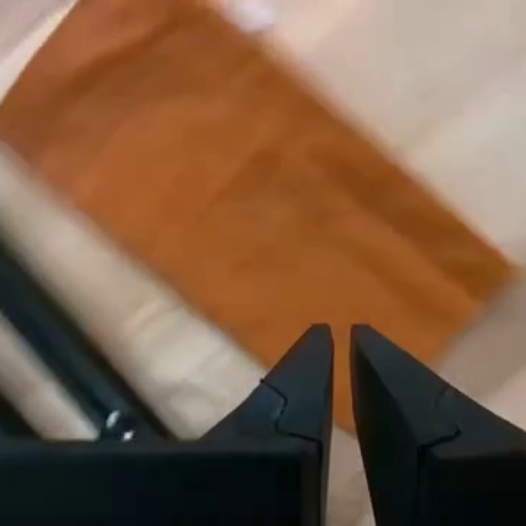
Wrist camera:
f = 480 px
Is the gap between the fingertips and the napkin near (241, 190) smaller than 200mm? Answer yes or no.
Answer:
Yes.
